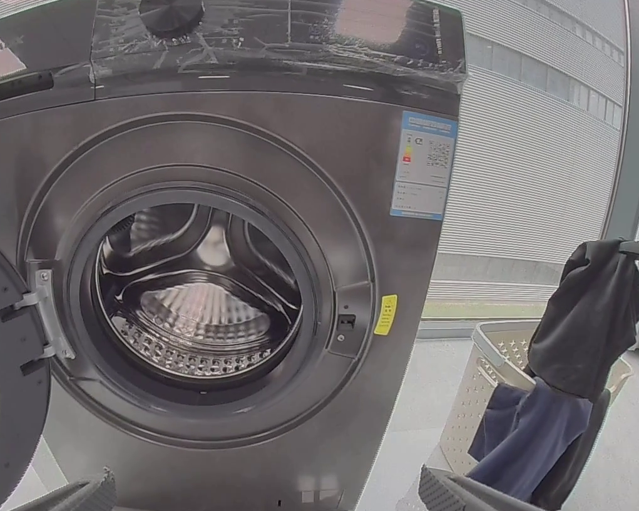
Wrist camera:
Which is the closer of the two, the surface at (72, 217) or the steel drum located at (199, 296)? The surface at (72, 217).
Could you figure out which of the surface at (429, 129) and the surface at (173, 392) is farther away? The surface at (173, 392).
The surface at (503, 158) — depth? 124.2 centimeters.
Can you tell me whether the surface at (352, 114) or the surface at (489, 333) is closer to the camera? The surface at (352, 114).
Estimate the real-world distance between the surface at (173, 392) and the steel drum located at (199, 296). 26.6 centimeters.
